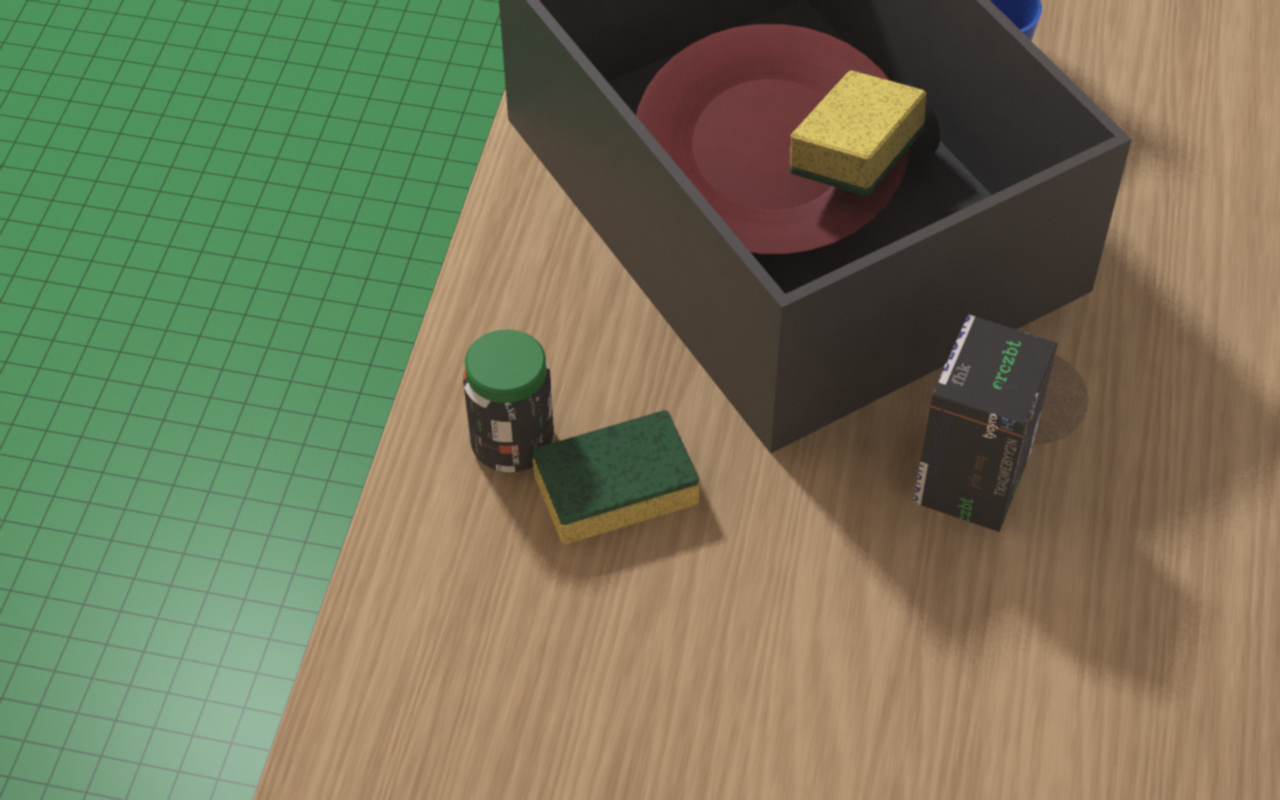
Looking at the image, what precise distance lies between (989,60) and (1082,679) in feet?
1.597

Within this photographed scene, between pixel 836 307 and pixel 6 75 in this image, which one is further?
pixel 6 75

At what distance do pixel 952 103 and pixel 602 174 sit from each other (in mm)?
299

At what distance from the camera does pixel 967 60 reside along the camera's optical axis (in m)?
1.652

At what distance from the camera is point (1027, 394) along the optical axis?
1.428m

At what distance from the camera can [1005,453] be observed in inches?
56.85

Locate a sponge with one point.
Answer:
(857, 133)

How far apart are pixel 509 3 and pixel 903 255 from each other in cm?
39.5

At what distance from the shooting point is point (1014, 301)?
1595 mm

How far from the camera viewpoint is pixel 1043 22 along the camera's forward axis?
6.015 ft

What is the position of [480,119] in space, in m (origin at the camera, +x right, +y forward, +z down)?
(-0.223, 2.956, -0.392)

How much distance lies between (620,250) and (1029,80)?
33.9cm

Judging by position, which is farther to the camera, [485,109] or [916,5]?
[485,109]

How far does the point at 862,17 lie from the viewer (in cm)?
177.2

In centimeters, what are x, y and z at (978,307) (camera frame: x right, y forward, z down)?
(25.1, 157.1, -6.9)

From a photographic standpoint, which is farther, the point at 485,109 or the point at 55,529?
the point at 485,109

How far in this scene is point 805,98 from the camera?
65.84 inches

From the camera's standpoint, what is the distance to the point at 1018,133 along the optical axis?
1.632 meters
